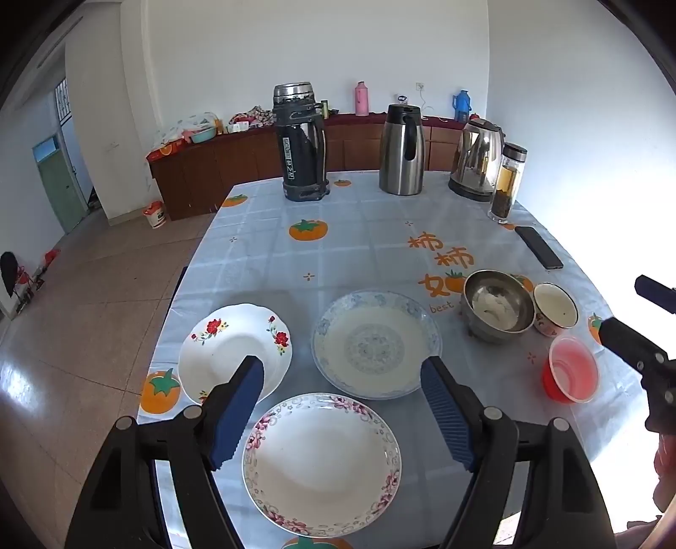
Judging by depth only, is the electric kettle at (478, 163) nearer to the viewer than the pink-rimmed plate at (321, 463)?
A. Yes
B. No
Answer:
B. No
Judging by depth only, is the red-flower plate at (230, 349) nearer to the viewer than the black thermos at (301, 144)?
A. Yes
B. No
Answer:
A. Yes
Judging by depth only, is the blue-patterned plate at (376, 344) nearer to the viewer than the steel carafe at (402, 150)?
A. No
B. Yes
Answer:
B. Yes
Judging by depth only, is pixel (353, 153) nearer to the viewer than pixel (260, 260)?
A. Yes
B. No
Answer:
B. No
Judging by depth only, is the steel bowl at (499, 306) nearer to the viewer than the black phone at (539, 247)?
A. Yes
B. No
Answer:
A. Yes
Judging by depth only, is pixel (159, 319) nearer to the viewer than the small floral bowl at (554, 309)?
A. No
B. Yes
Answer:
A. No
